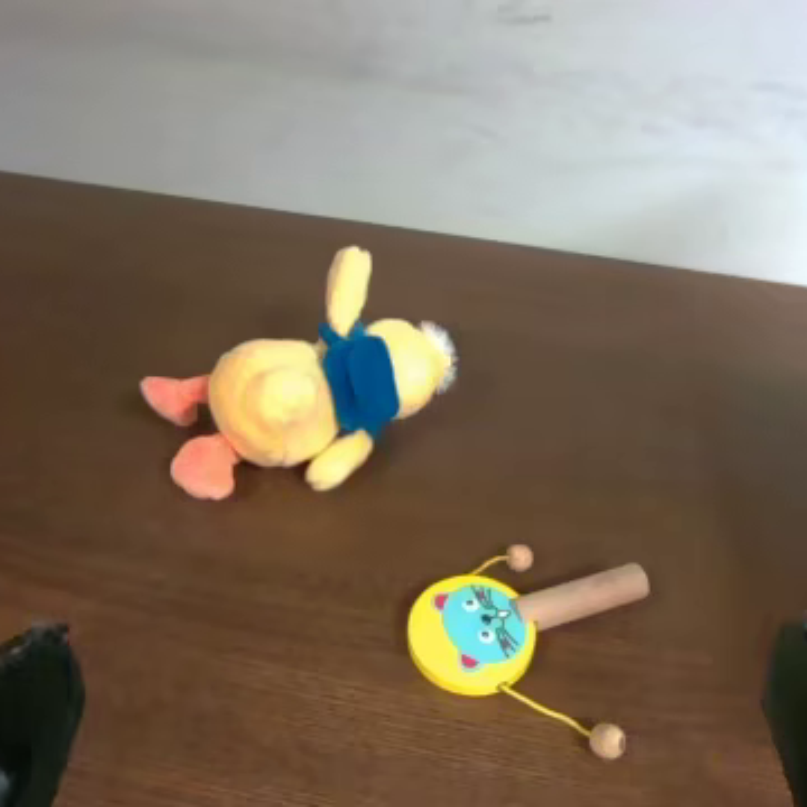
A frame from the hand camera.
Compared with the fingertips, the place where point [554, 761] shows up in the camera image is lower.
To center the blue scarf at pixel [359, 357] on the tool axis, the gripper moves 0.03 m left and 0.06 m down.
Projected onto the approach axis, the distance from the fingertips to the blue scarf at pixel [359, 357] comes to 0.25 m.
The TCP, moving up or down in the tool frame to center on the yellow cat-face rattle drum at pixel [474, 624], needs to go 0.13 m down.
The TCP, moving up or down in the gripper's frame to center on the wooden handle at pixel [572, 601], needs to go 0.13 m down.
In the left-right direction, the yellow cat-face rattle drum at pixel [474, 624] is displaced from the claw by 0.02 m right.
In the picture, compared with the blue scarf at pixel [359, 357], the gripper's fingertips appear lower.
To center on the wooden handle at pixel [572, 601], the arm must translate right.
